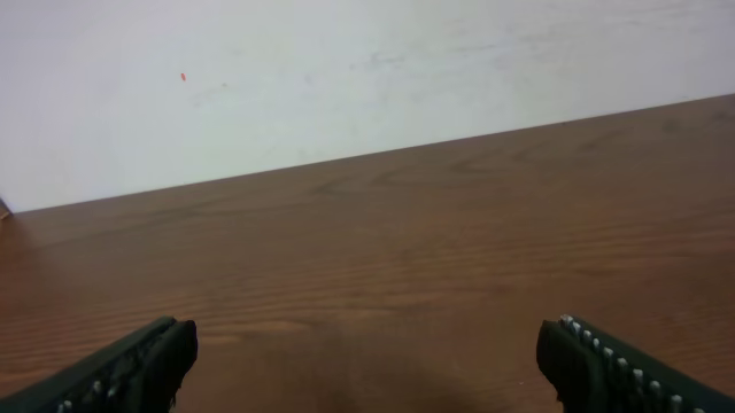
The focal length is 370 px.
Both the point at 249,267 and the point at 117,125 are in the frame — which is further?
the point at 117,125

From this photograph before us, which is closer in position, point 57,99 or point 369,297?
point 369,297

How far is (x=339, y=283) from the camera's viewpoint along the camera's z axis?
351mm

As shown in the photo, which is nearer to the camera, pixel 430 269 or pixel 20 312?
pixel 430 269

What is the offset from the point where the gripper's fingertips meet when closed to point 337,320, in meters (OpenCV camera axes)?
(-0.027, 0.062, 0.218)

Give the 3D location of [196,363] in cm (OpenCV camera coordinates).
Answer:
(-13.8, 12.5, 29.6)

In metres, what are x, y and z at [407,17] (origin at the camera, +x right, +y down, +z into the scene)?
(0.053, -0.271, 0.531)

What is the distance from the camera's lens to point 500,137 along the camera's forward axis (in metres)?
0.584

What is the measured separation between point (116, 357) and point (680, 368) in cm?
30.9

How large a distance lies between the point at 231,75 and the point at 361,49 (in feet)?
0.633

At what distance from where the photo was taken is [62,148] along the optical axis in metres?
0.564

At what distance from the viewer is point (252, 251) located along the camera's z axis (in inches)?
16.32

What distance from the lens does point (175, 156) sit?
1.937ft

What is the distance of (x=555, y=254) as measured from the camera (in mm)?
344

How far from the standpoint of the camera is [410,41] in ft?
1.795

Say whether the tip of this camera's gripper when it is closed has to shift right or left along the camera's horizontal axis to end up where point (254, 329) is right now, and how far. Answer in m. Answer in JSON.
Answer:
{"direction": "left", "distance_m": 0.098}

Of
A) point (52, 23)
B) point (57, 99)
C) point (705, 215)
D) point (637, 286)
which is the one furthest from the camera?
point (57, 99)

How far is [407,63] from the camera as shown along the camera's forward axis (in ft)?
1.844

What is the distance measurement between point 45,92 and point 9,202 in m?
0.209

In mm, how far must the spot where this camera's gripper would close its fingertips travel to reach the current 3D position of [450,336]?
210

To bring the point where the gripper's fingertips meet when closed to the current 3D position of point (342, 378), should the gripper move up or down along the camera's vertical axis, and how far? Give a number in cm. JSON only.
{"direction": "down", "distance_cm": 8.9}

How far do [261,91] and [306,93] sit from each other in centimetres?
6.6

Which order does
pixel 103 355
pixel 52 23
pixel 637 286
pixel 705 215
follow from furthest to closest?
pixel 52 23 > pixel 705 215 > pixel 637 286 > pixel 103 355

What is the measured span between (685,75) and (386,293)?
66.3cm

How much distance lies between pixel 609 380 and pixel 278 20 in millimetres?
559

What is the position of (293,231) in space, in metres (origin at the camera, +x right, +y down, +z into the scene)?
(-0.090, 0.028, 0.437)

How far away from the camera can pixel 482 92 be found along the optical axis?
1.957ft
